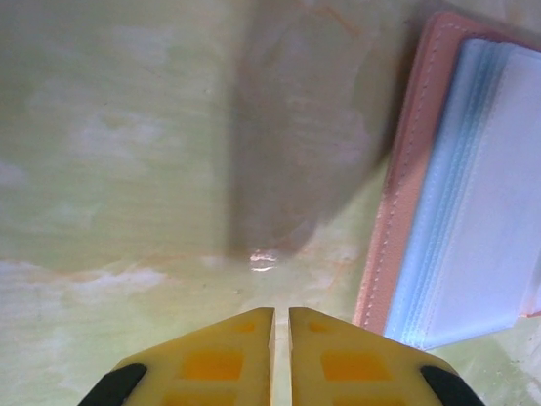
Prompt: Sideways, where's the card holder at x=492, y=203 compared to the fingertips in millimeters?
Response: right: 64 mm

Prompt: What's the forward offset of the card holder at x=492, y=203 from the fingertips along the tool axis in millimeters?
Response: approx. 31 mm

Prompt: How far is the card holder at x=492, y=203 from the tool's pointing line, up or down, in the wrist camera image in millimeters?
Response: up: 10 mm

